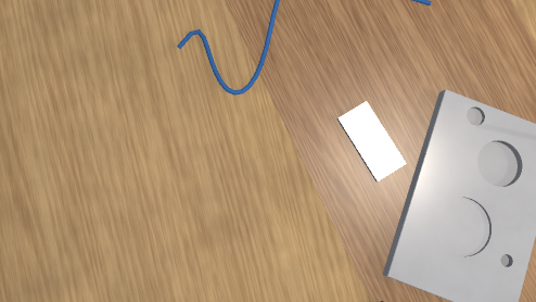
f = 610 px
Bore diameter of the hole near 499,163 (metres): 0.044
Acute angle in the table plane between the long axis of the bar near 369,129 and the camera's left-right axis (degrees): 59
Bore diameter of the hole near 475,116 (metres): 0.018
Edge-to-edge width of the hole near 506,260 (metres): 0.012
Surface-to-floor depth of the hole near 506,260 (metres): 0.008
